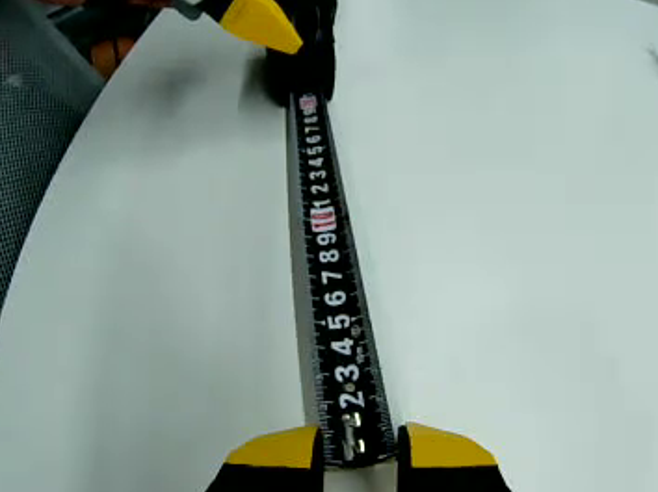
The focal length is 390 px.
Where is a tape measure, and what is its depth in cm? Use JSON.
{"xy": [329, 296], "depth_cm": 15.7}
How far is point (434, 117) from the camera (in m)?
0.243
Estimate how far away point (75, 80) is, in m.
0.285
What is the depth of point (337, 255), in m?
0.170
